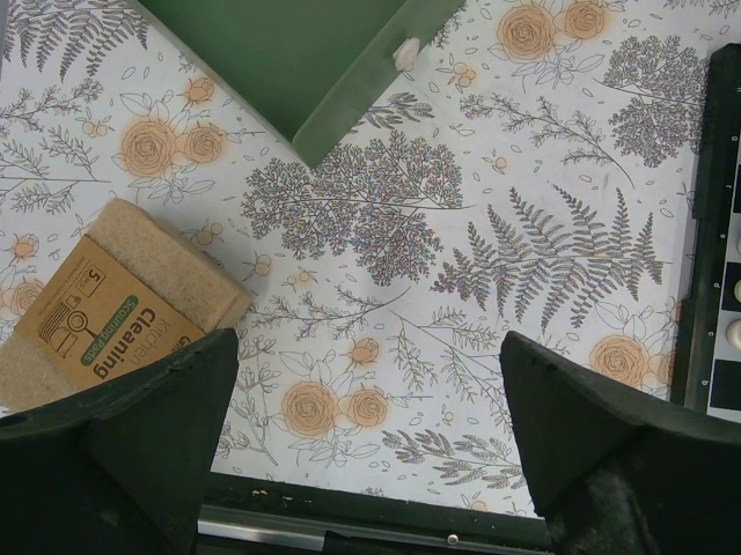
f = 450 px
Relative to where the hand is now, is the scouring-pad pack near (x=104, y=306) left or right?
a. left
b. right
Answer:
a. left
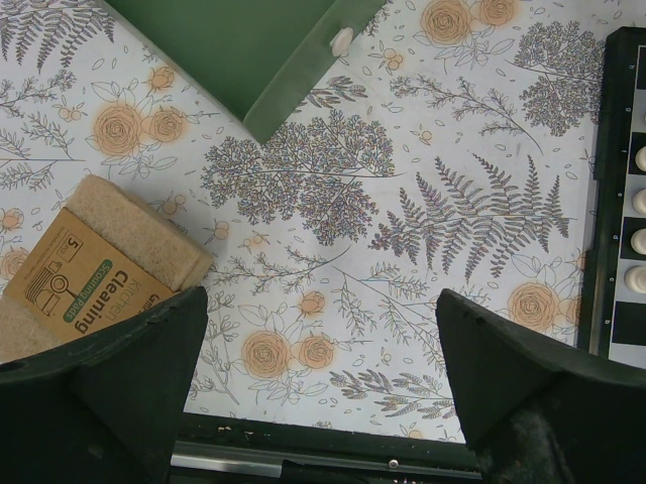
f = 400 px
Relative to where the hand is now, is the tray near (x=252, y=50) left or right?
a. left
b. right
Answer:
a. left
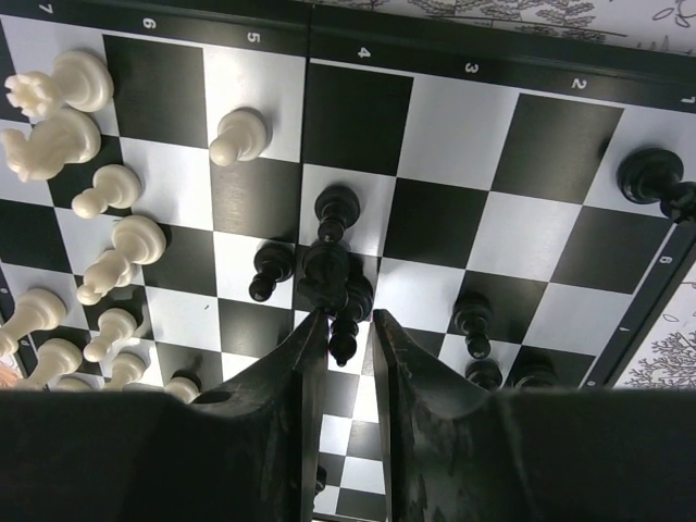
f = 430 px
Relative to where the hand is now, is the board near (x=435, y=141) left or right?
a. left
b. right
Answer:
b. right
